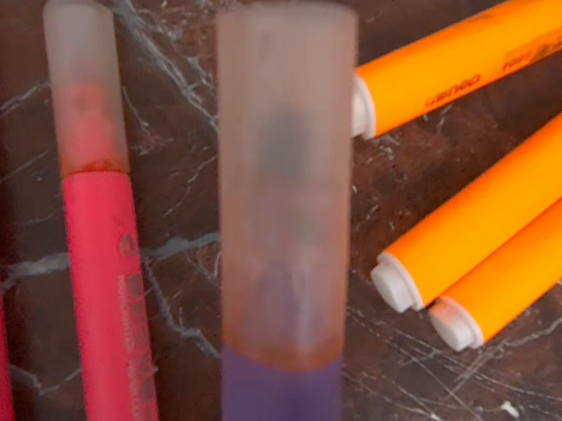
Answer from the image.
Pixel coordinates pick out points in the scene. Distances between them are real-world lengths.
<question>Can you measure pixel (99, 34) to pixel (48, 314)? No need to be exact. Write numbers in words.</question>
<answer>Six centimetres.</answer>
<question>Pixel (555, 174) — depth? No need to be exact. Write numbers in words.</question>
<answer>Twelve centimetres.</answer>
<question>Depth to pixel (48, 314), please. No need to be exact. Write numbers in words.</question>
<answer>Twelve centimetres.</answer>
<question>What is the distance between the camera and pixel (118, 252)? No need to be exact. Write numbers in words.</question>
<answer>Eleven centimetres.</answer>
<question>Tell me how far into the scene pixel (194, 257) sits, measured from the camera. No need to be exact. Write numbers in words.</question>
<answer>Thirteen centimetres.</answer>
